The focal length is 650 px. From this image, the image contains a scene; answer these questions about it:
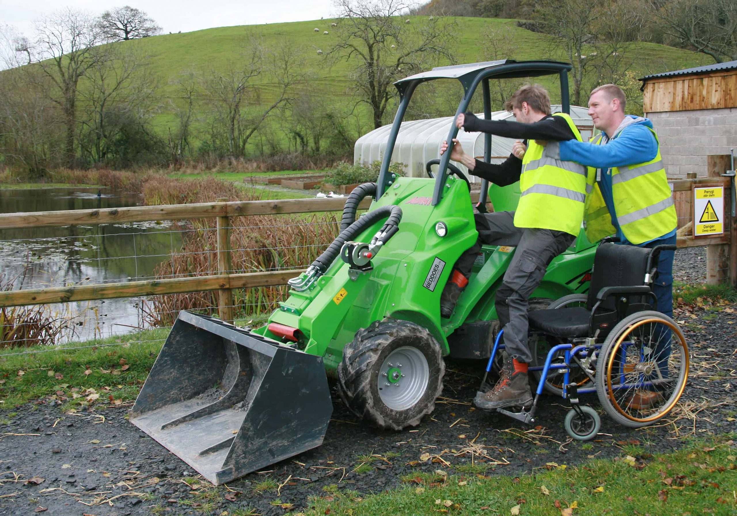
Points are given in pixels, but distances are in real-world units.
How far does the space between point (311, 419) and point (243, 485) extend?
1.76 feet

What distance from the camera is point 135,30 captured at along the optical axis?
249ft

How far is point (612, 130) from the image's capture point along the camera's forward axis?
464 centimetres

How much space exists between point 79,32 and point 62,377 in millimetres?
45226

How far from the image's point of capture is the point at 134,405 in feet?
15.1

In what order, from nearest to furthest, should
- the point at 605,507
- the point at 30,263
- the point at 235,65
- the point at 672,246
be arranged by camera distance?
the point at 605,507 → the point at 672,246 → the point at 30,263 → the point at 235,65

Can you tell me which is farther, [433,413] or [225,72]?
[225,72]

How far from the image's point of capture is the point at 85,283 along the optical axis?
11.6 meters

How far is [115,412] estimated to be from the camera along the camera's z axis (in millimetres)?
4844

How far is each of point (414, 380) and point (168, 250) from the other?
39.9 feet

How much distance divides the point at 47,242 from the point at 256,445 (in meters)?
13.8

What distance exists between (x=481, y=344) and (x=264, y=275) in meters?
2.42

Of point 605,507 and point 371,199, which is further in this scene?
point 371,199

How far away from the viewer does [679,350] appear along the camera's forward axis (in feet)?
16.0

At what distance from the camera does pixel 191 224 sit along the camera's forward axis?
12.2 m

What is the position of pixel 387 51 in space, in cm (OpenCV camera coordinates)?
(102, -1103, 3450)

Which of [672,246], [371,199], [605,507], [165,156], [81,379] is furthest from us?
[165,156]

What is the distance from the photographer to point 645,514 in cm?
326

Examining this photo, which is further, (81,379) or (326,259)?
(81,379)

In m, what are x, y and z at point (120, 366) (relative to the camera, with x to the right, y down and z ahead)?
(-2.20, 0.96, 5.75)

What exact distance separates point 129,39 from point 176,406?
62745mm

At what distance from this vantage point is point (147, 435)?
14.5 feet

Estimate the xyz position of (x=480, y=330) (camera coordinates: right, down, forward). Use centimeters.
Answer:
(83, 54, 481)
